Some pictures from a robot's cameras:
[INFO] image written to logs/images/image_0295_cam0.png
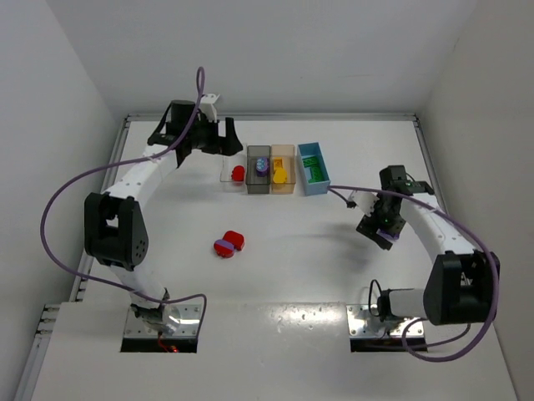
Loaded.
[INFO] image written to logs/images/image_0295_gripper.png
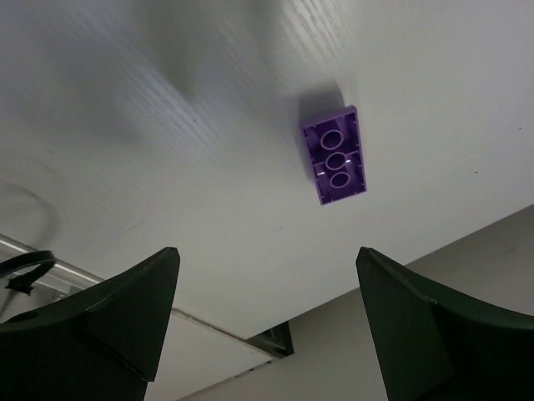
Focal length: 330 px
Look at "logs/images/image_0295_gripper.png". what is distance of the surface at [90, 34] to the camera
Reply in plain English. 14.7 cm.
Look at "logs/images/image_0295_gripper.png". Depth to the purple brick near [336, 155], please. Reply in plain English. About 19.6 cm from the camera.
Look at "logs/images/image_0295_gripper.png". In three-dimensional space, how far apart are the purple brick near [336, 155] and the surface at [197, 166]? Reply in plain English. About 8.6 cm.
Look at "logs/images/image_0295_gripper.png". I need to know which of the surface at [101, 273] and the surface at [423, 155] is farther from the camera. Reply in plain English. It's the surface at [101, 273].
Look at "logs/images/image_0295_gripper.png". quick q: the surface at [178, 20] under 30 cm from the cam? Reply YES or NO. YES
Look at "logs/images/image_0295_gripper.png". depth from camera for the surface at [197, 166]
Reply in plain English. Looks like 20.7 cm.
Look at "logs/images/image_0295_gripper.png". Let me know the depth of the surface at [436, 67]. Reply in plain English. About 18.5 cm.
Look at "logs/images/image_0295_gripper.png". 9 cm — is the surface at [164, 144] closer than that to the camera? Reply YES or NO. NO
